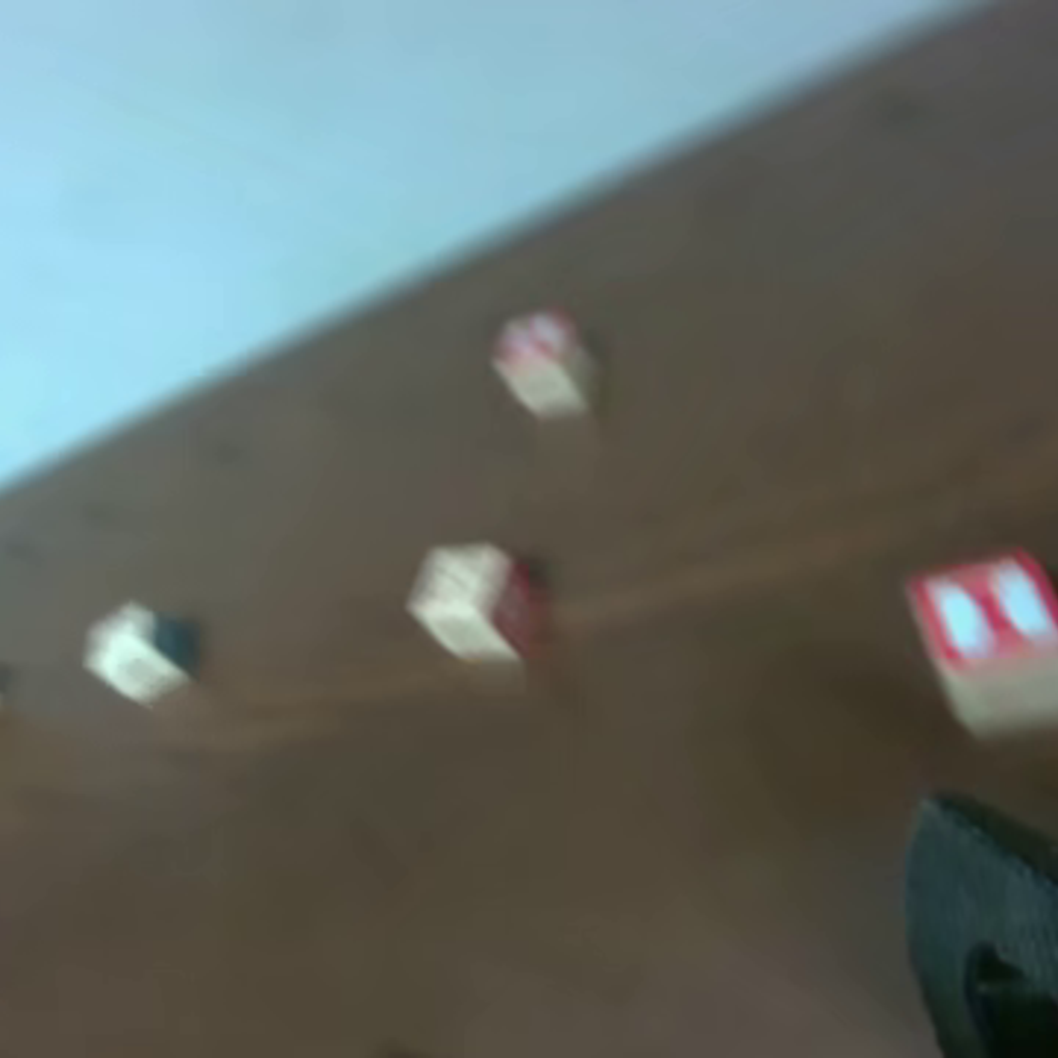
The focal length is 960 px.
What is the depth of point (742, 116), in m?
0.55
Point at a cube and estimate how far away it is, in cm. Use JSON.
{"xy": [542, 362], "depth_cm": 43.8}
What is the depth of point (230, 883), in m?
0.36
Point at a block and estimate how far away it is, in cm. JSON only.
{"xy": [994, 621], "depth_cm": 23.9}
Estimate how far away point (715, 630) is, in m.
0.32
